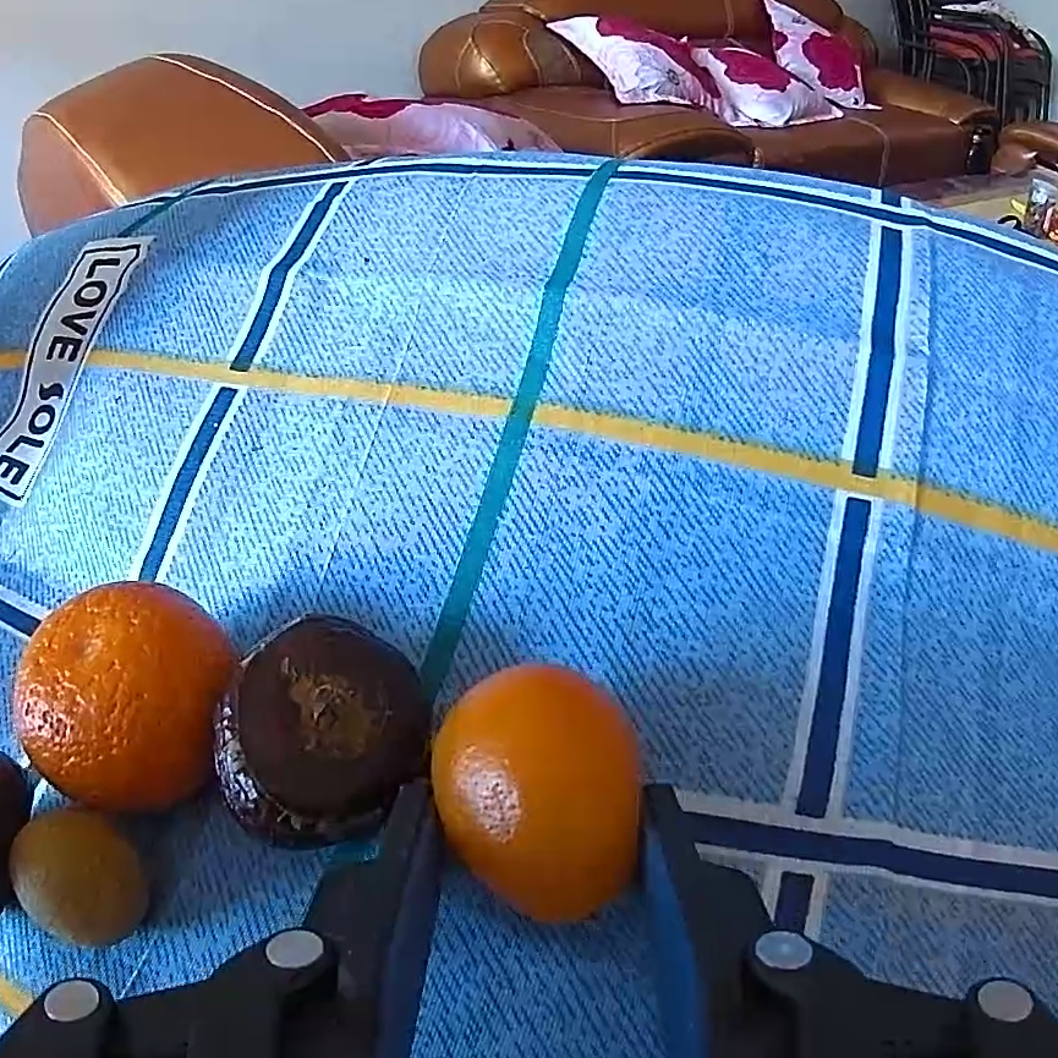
The real-world width of the tangerine @ (x=537, y=782) is close to 31 millimeters.
